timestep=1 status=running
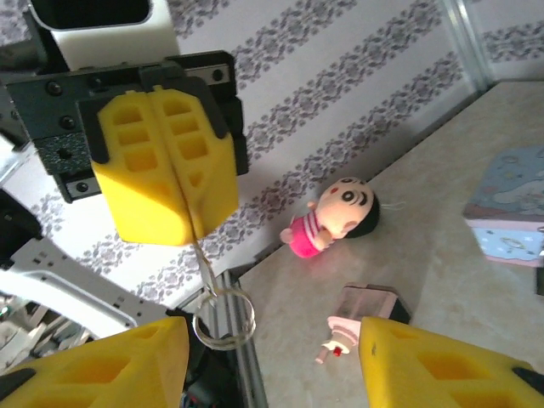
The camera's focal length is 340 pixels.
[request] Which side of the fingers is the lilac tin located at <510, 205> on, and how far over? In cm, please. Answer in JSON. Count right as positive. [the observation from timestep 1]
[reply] {"right_cm": 25.8}
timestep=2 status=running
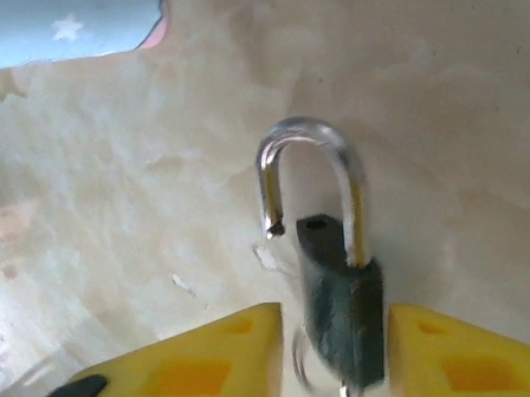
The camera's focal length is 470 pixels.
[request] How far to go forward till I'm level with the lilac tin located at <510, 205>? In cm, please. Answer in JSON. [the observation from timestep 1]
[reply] {"value_cm": 25.3}
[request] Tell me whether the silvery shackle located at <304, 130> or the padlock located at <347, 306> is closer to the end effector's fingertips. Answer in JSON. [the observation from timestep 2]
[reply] {"value": "padlock"}
